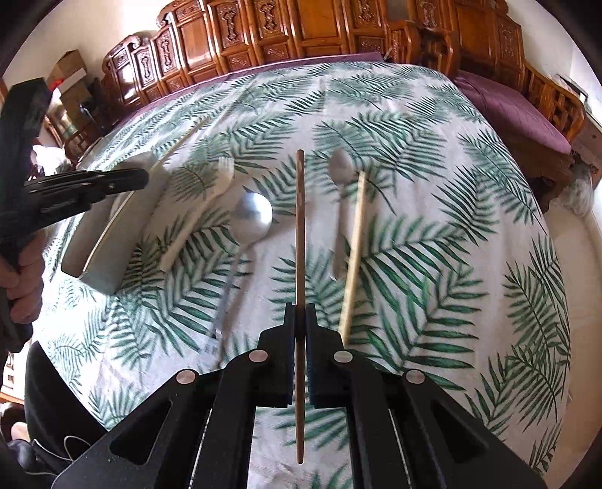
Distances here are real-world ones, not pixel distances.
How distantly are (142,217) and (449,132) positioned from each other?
0.445 metres

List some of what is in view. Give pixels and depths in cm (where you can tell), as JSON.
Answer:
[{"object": "dark chopstick", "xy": [300, 226]}, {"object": "grey tray", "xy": [109, 241], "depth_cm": 20.3}]

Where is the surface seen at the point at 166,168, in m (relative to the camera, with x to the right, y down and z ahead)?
(-0.220, -0.142, 0.321)

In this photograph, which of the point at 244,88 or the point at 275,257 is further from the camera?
the point at 244,88

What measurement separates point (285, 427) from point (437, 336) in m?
0.130

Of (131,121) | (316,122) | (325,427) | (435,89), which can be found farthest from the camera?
(131,121)

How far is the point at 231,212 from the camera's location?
0.238 m

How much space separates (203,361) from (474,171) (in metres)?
0.350

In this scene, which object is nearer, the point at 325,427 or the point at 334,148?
the point at 325,427

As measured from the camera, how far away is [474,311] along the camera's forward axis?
0.471 ft

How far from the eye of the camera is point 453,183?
206 mm

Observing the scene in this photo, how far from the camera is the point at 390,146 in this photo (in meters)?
0.248

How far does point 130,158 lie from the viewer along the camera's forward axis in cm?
27.9

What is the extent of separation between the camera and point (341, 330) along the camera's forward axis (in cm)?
16.0

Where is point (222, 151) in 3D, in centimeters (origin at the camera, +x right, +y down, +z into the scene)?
(-11.4, -15.0, 30.4)

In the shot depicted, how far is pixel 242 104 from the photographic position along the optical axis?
15.22 inches

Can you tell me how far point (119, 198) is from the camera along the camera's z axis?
283mm

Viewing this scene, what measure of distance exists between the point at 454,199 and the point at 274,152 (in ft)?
0.721
